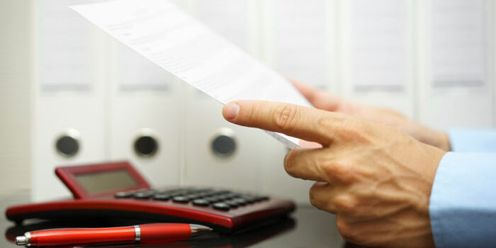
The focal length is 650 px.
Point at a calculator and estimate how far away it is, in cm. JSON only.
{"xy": [152, 202], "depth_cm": 40.5}
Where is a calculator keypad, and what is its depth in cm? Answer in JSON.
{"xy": [196, 198], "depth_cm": 41.3}
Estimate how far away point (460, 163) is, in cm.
35.7
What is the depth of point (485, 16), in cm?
49.4
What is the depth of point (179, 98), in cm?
51.1
